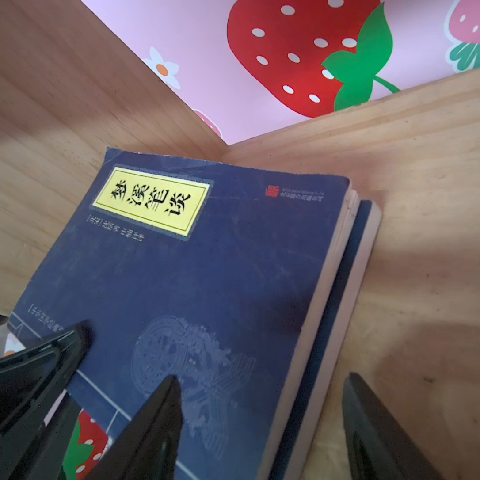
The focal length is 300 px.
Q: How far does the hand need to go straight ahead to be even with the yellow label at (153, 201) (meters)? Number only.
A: 0.105
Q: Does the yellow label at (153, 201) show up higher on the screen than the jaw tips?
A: yes
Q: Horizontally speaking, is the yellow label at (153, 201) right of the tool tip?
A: no
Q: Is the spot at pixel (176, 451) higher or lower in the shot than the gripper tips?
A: lower
